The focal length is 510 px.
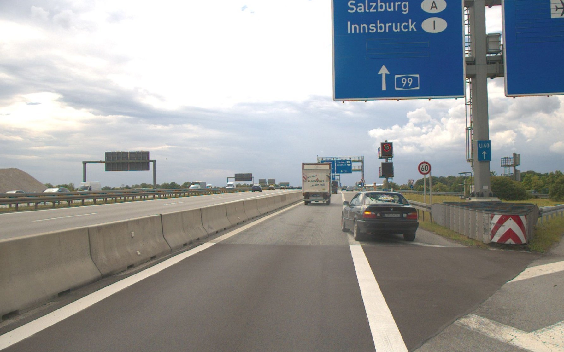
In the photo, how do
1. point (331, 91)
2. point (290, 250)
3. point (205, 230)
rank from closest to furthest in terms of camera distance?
1. point (290, 250)
2. point (205, 230)
3. point (331, 91)

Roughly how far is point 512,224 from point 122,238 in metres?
9.00

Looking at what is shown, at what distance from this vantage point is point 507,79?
2197 centimetres

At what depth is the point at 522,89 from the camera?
2187 cm

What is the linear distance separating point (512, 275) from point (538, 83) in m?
15.9

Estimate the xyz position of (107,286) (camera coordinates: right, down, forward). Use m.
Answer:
(-2.60, 1.57, 7.63)

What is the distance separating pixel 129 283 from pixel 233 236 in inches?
285

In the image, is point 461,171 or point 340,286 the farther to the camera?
point 461,171

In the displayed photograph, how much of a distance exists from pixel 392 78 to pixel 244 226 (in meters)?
9.28

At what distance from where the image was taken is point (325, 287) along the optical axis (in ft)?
25.3

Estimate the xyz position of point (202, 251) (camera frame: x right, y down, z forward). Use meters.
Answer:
(-1.82, 1.67, 11.80)

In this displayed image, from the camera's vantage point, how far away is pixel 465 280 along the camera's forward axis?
26.9 feet

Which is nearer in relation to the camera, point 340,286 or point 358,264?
point 340,286

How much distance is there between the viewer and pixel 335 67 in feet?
73.7

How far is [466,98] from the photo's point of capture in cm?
2357

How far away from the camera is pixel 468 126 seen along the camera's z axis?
23644mm

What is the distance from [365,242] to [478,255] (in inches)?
130

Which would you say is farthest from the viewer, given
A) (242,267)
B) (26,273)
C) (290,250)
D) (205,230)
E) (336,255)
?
(205,230)

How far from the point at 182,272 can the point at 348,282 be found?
9.55 ft

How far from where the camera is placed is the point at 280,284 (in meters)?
7.95

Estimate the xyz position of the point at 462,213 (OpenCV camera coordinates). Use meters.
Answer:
(5.51, 1.09, 15.51)

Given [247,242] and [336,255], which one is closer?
[336,255]

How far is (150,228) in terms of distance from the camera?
10763 millimetres
